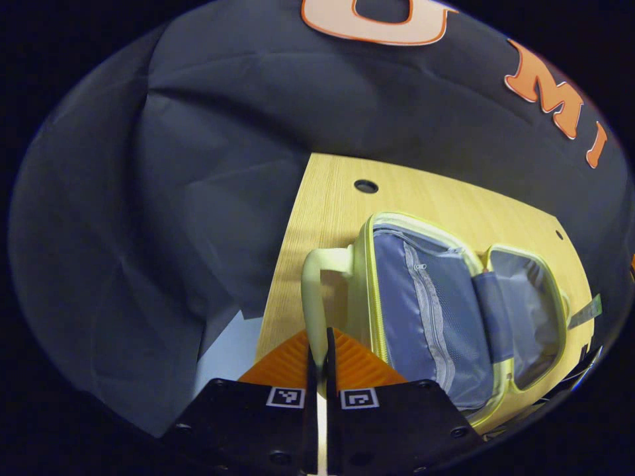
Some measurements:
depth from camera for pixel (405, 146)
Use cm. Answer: ~49.5 cm
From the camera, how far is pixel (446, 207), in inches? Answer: ~17.1 in
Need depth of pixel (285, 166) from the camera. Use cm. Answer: ~58.7 cm
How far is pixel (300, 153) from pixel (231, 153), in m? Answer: ~0.199 m
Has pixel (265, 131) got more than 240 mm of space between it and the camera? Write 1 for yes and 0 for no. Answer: 1
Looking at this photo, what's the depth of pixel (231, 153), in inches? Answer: ~19.3 in
